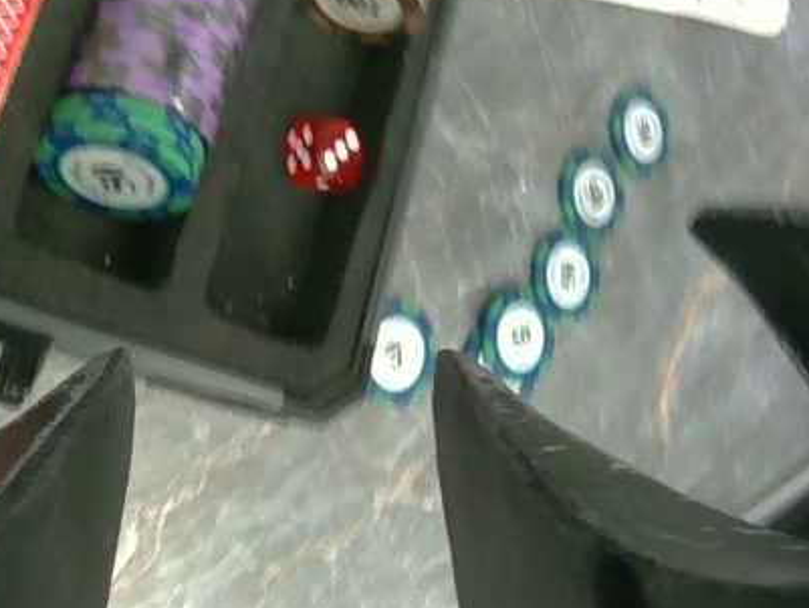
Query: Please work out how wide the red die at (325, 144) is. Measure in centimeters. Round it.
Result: It measures about 2 cm.
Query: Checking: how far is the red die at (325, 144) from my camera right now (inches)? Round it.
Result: I'd estimate 10 in.
